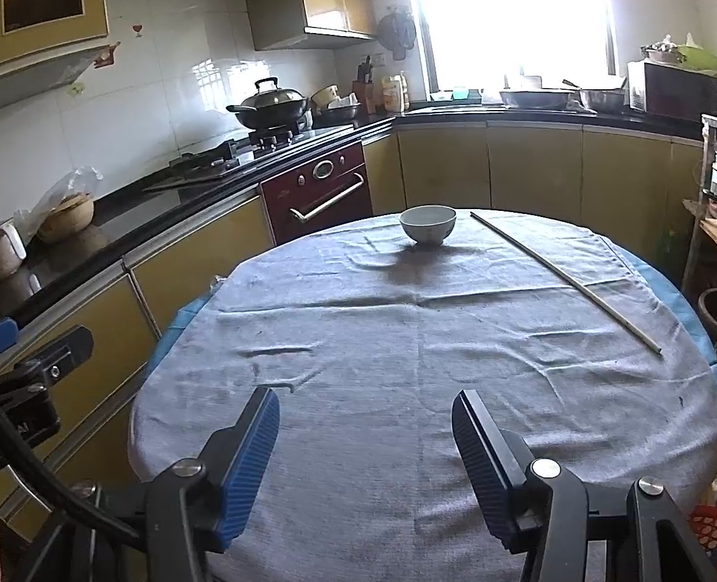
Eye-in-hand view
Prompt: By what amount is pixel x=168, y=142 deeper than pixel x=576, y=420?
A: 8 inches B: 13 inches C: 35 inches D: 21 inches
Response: C

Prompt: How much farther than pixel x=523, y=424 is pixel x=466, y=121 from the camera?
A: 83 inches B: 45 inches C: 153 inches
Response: B

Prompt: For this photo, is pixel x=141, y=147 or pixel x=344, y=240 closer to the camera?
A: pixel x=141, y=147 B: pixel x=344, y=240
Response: B

